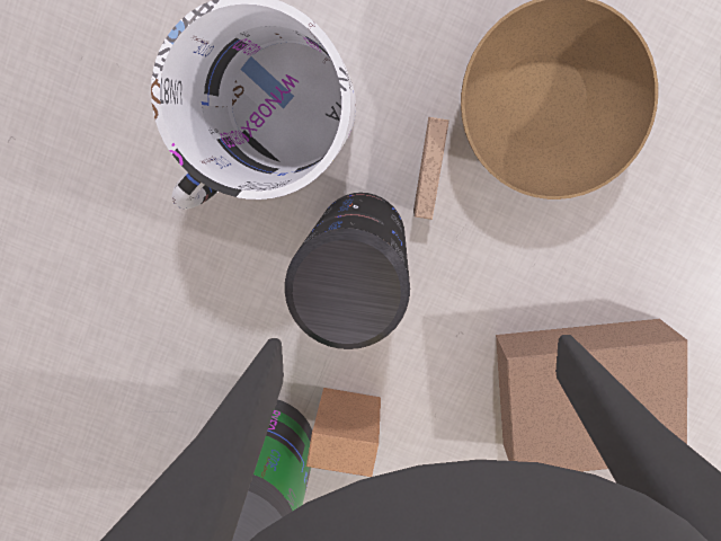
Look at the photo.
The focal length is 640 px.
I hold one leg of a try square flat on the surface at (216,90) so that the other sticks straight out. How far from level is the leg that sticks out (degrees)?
2°

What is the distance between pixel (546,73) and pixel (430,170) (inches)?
3.6 in

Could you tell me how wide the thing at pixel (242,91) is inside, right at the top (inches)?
3.0 in

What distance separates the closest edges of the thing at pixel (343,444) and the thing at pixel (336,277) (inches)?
3.1 in

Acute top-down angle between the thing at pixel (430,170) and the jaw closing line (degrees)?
81°

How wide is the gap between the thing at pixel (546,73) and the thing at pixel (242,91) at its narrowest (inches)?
2.2 in

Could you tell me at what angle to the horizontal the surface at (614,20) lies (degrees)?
82°

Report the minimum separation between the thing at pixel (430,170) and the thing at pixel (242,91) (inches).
1.6 in

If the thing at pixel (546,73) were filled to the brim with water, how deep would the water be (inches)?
1.7 in

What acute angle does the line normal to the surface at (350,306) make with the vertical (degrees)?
0°

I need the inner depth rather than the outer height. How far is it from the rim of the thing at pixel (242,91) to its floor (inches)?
4.2 in

